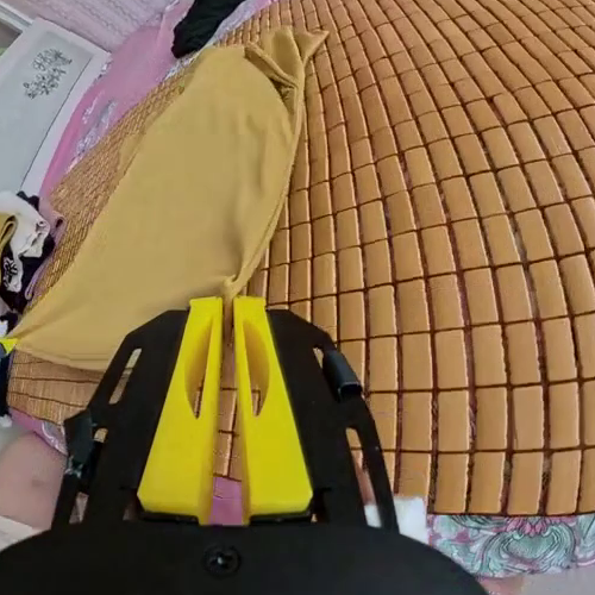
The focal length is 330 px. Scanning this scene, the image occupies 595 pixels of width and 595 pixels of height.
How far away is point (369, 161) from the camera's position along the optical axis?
297 millimetres

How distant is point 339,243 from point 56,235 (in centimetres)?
79.4

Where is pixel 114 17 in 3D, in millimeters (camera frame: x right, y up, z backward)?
(-857, 1482, -1197)

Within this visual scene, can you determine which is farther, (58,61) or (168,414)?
(58,61)

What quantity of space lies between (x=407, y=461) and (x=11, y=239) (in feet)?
3.041

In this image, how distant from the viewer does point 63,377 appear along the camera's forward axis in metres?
0.465

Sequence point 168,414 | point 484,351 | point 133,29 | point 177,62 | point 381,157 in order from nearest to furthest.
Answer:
1. point 168,414
2. point 484,351
3. point 381,157
4. point 177,62
5. point 133,29

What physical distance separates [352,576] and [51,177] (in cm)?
146.6

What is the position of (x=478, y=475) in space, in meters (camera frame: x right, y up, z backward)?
(0.116, -0.106, -0.178)

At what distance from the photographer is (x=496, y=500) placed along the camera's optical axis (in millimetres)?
166

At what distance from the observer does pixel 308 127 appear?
0.358 m

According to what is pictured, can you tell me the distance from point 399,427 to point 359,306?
9.3cm

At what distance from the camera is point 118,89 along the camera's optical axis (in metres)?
0.962

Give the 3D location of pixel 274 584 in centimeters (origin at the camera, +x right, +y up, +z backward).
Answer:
(-0.1, -4.4, -4.1)

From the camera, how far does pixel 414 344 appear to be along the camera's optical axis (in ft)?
0.748

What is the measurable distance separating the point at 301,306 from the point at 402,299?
8.5 centimetres

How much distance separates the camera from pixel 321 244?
0.969 feet

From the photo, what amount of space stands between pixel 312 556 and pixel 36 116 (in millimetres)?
1717

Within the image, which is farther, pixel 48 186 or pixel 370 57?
pixel 48 186

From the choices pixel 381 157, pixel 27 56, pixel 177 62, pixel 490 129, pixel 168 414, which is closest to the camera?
pixel 168 414

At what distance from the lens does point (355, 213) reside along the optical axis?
11.32 inches

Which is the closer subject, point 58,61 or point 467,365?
point 467,365

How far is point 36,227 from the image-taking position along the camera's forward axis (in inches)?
25.03
